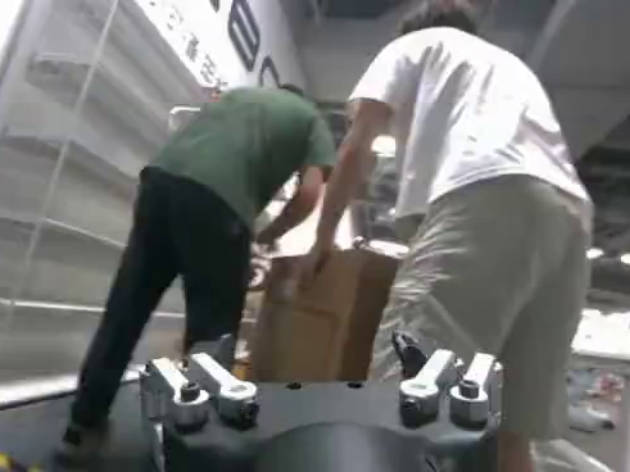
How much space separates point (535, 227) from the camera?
651 millimetres

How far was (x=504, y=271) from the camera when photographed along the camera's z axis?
0.641m

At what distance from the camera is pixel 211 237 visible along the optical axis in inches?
42.42

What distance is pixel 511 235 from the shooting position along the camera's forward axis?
64.9 centimetres

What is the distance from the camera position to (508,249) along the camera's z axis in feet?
2.117
